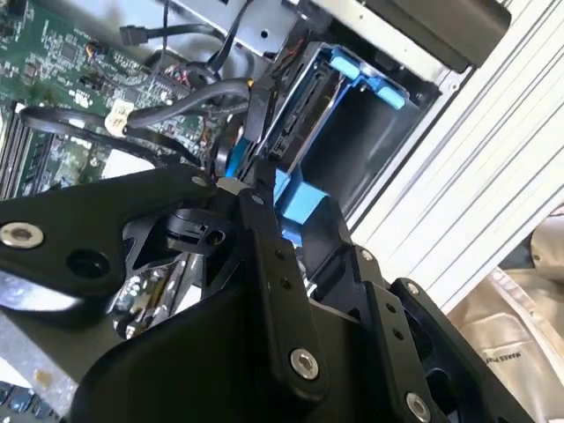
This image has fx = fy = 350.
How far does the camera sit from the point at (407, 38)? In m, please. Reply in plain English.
The distance from the camera to the point at (407, 38) is 0.169 m.

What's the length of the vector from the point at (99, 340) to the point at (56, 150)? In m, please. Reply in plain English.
The vector from the point at (99, 340) to the point at (56, 150) has a length of 0.334 m.

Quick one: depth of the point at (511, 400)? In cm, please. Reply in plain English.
Looking through the camera, the point at (511, 400) is about 8.6 cm away.

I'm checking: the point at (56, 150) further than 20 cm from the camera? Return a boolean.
true

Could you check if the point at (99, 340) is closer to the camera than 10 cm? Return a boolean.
true

